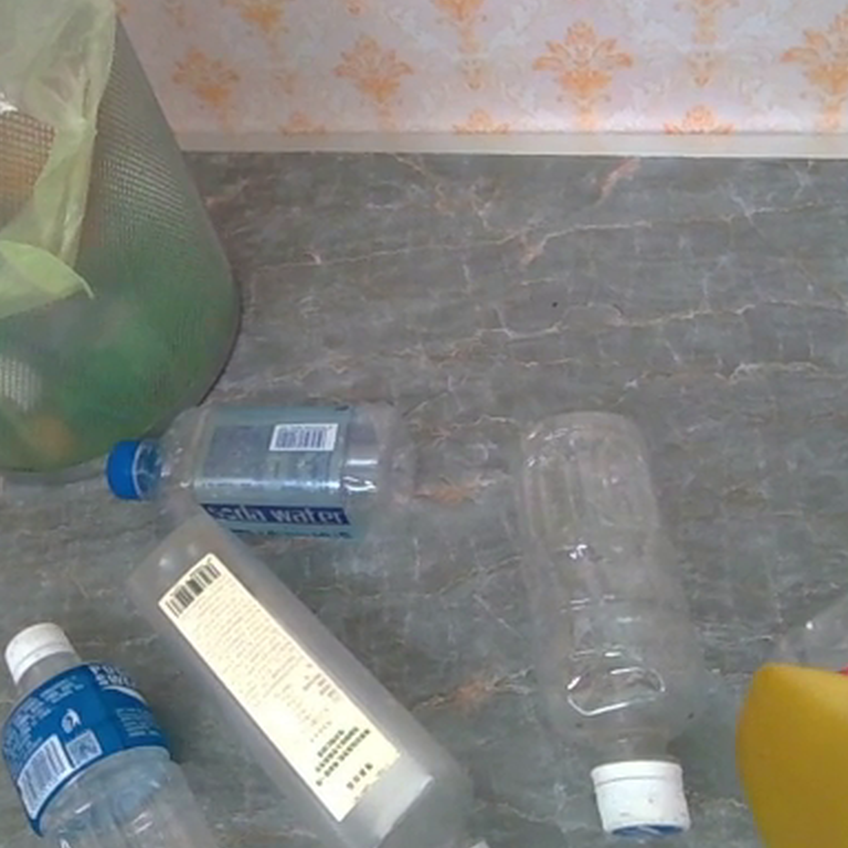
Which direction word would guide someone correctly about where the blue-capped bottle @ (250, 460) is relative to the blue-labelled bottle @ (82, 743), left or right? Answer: Right
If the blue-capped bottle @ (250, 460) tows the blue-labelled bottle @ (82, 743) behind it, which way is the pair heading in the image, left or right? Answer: Right
